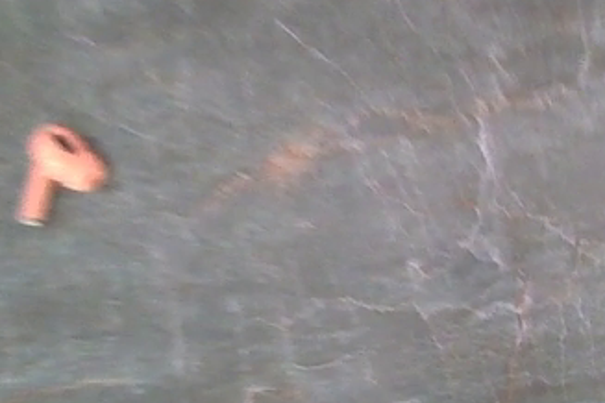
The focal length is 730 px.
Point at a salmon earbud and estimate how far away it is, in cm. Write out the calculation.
Pixel: (63, 163)
Endpoints: (29, 172), (102, 184)
Size in the image = √((102 − 29)² + (184 − 172)²) = 74 px
Physical size ≈ 2.4 cm
Distance from the camera = focal length × physical size / size in the image = 730 × 2.4 / 74 = 23.7 cm
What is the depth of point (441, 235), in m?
0.22
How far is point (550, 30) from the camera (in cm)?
21.9
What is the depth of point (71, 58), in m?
0.23
